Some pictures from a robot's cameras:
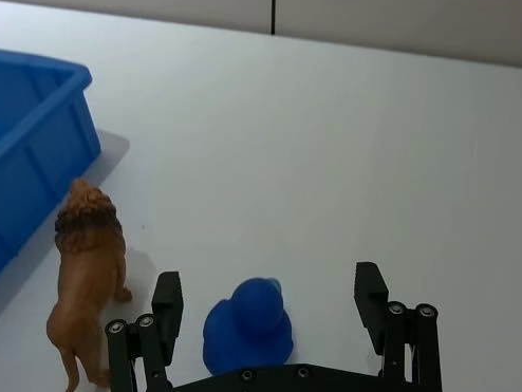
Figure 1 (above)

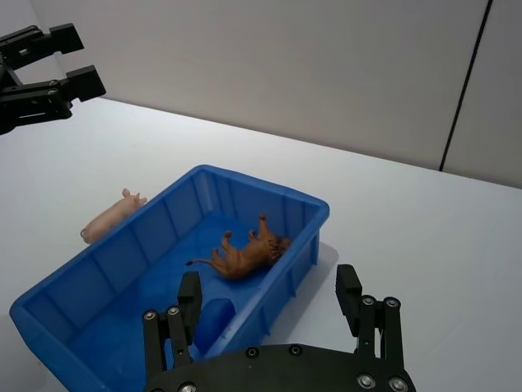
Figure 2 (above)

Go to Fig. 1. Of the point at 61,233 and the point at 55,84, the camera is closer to the point at 61,233.
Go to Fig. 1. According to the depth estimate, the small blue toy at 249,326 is twenty centimetres from the camera.
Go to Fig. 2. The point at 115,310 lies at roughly thirty-three centimetres from the camera.
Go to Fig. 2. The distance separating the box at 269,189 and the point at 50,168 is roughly forty-five centimetres.
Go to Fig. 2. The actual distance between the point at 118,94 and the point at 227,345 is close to seventy-six centimetres.
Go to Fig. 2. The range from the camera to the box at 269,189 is thirty-five centimetres.
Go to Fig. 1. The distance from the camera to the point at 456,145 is thirty-four centimetres.
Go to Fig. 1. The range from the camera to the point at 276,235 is twenty-eight centimetres.
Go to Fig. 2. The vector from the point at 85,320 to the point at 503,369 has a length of thirty-seven centimetres.
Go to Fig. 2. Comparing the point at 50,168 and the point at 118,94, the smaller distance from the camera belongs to the point at 50,168.
